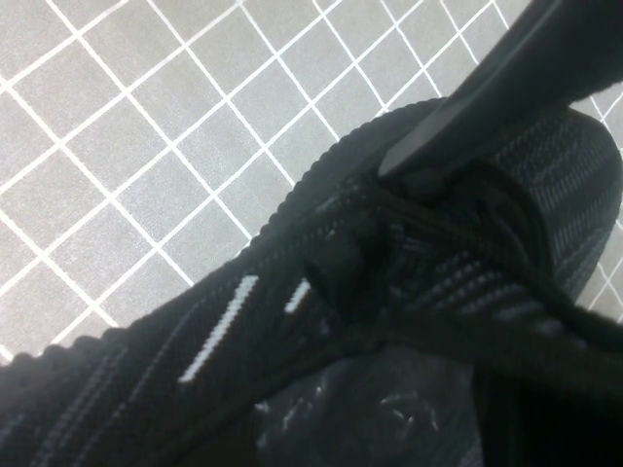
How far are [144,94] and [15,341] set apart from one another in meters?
0.153

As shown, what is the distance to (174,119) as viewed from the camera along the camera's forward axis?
0.352 metres

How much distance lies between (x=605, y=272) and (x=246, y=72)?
373 mm

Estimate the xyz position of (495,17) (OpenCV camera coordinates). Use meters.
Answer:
(0.156, -0.180, 0.477)

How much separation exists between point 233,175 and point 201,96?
5.1 cm

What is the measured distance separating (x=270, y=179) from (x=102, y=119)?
0.356 ft

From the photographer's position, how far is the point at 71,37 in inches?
12.73

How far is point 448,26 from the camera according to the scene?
455 mm

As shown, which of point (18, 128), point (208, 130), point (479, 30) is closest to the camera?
point (18, 128)

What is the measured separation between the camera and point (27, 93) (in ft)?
1.026

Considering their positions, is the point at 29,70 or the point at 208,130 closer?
the point at 29,70

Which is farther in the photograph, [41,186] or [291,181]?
[291,181]

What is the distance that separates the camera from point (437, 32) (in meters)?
0.451

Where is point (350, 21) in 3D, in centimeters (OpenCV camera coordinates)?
(3.4, -15.4, 41.4)

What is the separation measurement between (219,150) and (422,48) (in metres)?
0.186

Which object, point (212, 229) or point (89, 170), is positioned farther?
point (212, 229)

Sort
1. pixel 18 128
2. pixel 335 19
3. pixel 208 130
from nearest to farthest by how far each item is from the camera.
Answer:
pixel 18 128 → pixel 208 130 → pixel 335 19

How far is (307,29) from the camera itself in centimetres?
39.7

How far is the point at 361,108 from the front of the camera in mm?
419

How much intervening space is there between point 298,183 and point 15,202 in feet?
0.510

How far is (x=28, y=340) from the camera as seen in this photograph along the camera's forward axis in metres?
0.313

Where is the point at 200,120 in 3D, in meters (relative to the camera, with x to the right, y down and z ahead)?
(-0.063, -0.074, 0.360)

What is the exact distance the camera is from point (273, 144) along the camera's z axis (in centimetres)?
38.5
